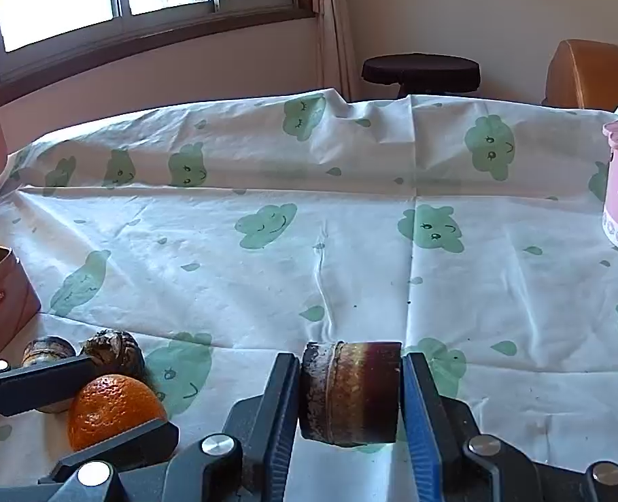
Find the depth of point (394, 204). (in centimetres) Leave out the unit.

31.9

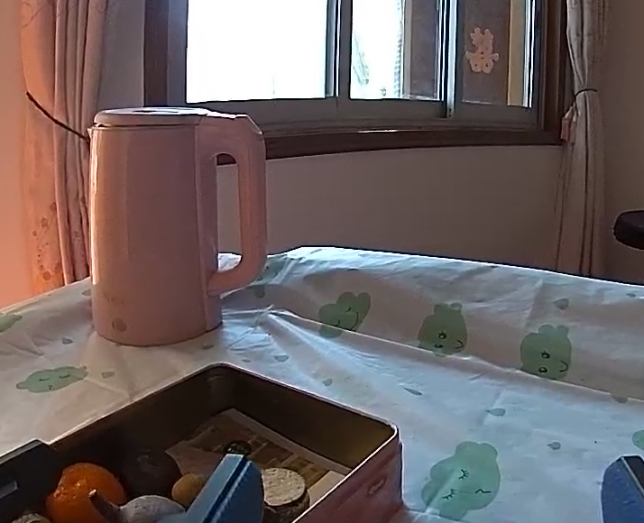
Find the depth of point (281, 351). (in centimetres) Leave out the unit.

47.4

